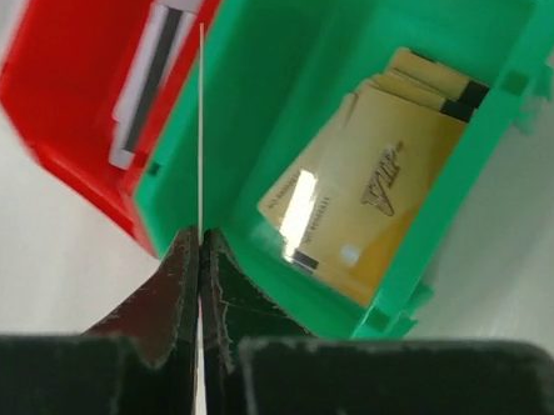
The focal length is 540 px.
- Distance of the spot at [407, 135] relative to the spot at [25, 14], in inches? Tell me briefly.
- Looks like 8.2 inches.
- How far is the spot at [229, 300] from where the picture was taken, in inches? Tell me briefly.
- Looks like 3.7 inches.
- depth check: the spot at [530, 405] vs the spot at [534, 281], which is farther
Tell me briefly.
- The spot at [534, 281] sits farther back.
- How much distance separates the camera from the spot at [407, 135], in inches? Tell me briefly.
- Close to 10.0 inches.
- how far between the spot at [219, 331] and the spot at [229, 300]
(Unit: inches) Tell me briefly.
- They're about 0.6 inches apart.
